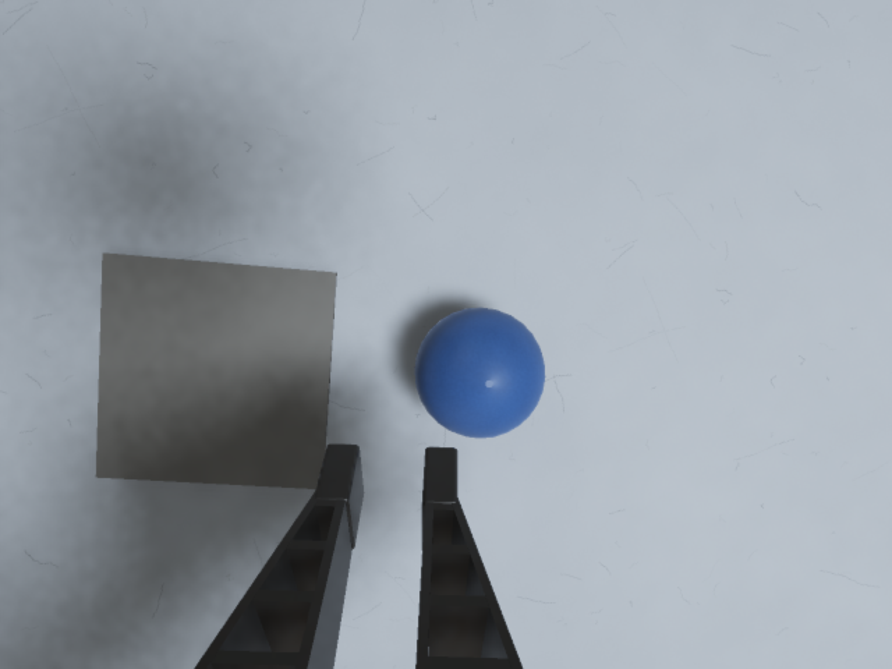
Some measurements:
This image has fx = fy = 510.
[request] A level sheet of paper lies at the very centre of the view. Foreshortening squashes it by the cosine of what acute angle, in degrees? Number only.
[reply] 6
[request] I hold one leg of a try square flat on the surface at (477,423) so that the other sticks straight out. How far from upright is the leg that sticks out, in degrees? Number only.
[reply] 39
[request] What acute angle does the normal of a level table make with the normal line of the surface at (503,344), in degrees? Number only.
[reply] 35
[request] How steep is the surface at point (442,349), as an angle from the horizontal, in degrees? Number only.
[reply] 50
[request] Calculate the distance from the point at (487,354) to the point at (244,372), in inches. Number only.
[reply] 3.6
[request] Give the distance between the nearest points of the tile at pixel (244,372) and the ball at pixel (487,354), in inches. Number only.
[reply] 1.3
